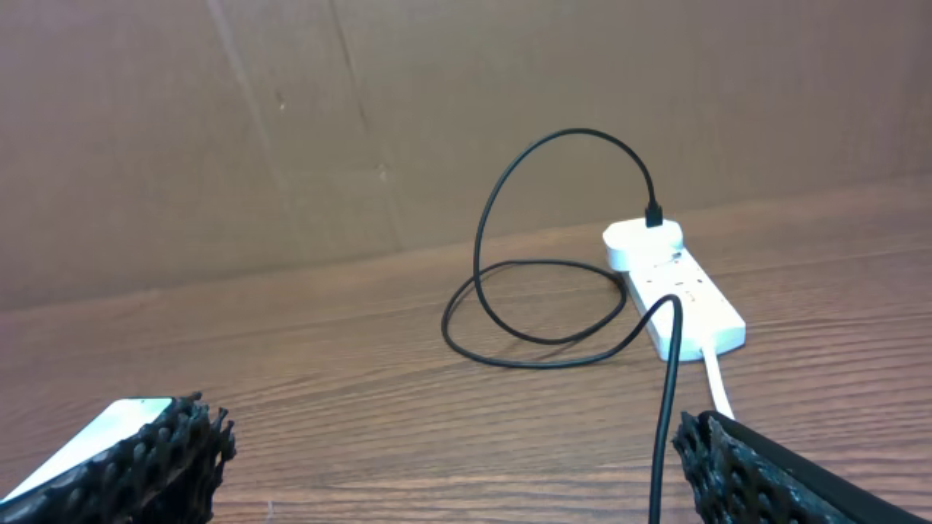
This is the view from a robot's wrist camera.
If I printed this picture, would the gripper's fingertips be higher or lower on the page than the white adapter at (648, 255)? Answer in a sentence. The gripper's fingertips are lower in the picture.
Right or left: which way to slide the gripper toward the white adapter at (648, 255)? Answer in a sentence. With respect to the fingers, the white adapter at (648, 255) is located on the right.
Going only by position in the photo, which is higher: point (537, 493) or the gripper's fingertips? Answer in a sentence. The gripper's fingertips are higher in the photo.
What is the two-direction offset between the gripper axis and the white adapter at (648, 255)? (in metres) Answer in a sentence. The alignment correction needed for the white adapter at (648, 255) in the tool frame is 0.168 m right and 0.104 m down.
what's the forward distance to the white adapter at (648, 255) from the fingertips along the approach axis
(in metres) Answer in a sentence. The forward distance from the fingertips along the approach axis to the white adapter at (648, 255) is 0.323 m.
